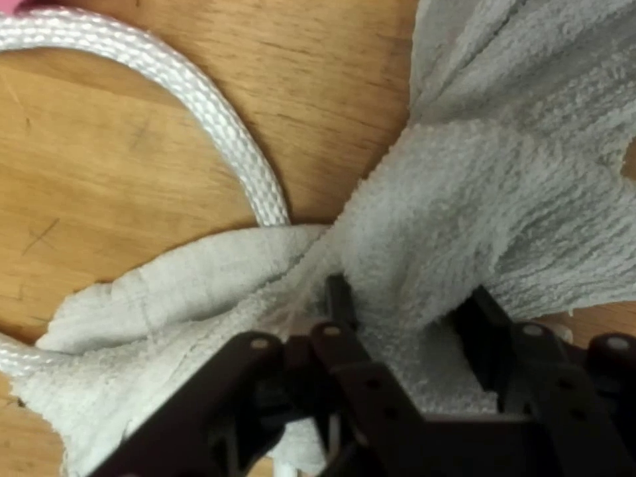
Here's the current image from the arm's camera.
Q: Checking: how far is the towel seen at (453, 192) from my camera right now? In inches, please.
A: 5 inches
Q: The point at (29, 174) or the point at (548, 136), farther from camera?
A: the point at (29, 174)
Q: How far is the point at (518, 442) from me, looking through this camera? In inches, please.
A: 4 inches
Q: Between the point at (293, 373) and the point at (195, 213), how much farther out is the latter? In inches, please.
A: 3 inches
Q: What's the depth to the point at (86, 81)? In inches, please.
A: 7 inches
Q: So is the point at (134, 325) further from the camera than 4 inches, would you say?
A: yes
